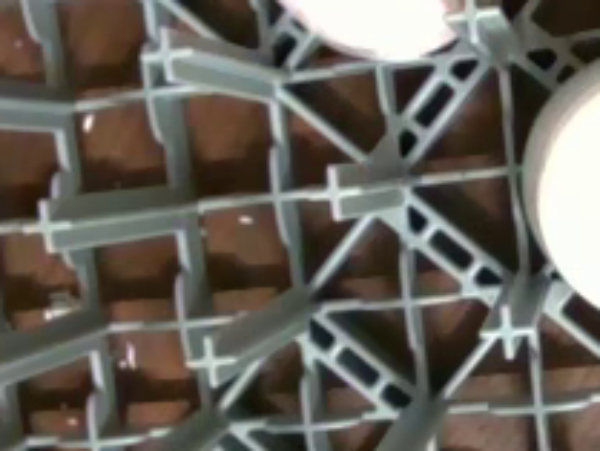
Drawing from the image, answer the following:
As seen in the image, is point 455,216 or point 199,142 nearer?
point 455,216

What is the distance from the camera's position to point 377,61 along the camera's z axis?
0.984ft

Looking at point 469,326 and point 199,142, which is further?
point 199,142

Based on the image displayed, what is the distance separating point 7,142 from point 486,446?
199mm

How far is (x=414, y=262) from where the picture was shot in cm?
30.4

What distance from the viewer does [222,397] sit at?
12.96 inches

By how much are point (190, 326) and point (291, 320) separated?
1.56 inches

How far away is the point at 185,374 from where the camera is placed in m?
0.342

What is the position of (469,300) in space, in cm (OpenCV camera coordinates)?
(5.6, 2.5, 30.4)

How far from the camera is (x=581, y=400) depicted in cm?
28.9

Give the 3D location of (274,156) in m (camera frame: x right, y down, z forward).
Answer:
(-0.007, -0.022, 0.310)

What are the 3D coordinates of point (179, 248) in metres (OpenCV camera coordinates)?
(-0.040, 0.008, 0.336)

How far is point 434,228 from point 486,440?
0.076m

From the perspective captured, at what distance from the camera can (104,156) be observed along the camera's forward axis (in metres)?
0.343

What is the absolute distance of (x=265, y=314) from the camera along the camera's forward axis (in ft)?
0.944

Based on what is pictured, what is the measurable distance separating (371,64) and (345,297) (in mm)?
78

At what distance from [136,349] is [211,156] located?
2.93 inches

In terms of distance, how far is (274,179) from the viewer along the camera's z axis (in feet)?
1.015

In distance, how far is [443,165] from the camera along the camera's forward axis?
0.303 meters

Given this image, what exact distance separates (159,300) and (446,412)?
0.109 meters
